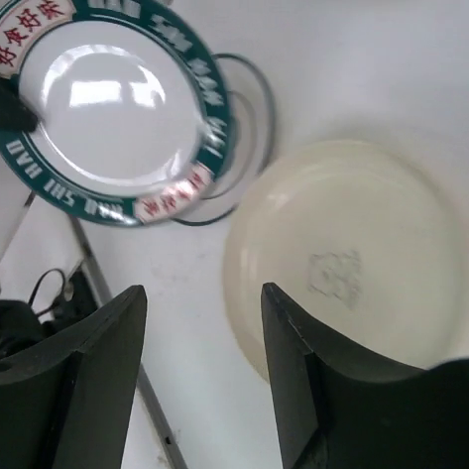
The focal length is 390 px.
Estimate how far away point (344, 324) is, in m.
0.294
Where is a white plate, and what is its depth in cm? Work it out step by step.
Pixel: (341, 223)
Edges: (224, 264), (467, 249)
Size in pixels = sqrt((467 - 224)^2 + (264 - 249)^2) = 243 px
True size: about 18.8 cm
Distance = focal length * true size / size in pixels = 390 * 18.8 / 243 = 30.2 cm
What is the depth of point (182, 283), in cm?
44.1
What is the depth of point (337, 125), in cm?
32.7
